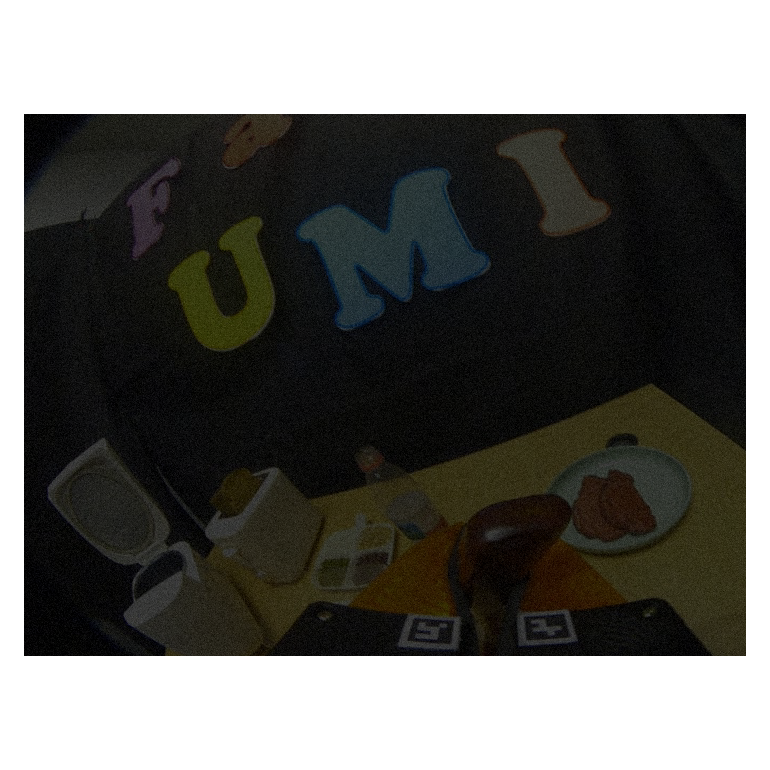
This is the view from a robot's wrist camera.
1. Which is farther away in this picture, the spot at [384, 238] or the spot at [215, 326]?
The spot at [215, 326].
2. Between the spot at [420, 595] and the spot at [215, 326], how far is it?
35.1 inches.
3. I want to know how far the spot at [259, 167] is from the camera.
27.1 inches.
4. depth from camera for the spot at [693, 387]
21.2 inches.
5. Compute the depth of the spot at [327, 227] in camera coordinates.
27.4 inches.
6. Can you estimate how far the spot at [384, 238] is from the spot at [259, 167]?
18.0 inches.
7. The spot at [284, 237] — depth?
28.5 inches.
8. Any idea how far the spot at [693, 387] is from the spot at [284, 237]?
40.6 inches.
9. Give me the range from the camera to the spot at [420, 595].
3.4 inches.
